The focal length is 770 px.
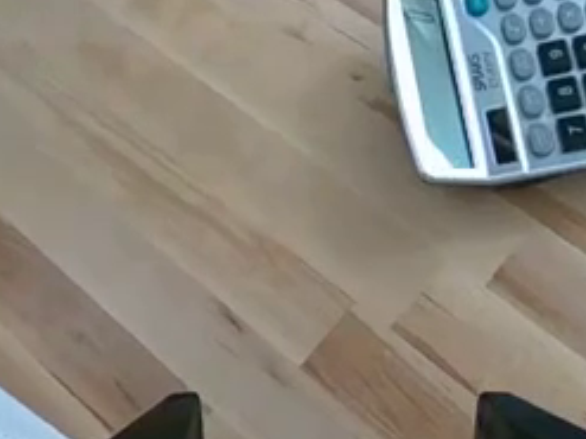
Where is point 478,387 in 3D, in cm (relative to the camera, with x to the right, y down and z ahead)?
(8.9, 8.2, 36.9)

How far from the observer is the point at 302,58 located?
46.0cm

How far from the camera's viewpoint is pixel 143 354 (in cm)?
40.0

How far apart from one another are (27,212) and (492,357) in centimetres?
27.1

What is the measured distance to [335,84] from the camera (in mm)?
449

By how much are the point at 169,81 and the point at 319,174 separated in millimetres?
112

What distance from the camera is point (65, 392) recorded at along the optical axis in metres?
0.398

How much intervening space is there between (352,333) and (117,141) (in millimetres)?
182

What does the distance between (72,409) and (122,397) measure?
1.09 inches

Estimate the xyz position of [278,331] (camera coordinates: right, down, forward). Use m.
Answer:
(-0.008, 0.058, 0.394)

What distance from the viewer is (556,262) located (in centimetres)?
38.8

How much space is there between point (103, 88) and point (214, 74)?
0.069 m

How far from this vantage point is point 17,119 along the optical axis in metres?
0.474

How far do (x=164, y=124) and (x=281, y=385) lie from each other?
17.1 centimetres

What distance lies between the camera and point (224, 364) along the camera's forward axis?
15.41 inches

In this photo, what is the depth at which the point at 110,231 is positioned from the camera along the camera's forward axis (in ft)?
1.421

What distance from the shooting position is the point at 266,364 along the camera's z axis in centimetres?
38.8

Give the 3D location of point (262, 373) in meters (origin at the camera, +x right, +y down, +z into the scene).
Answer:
(-0.016, 0.079, 0.387)
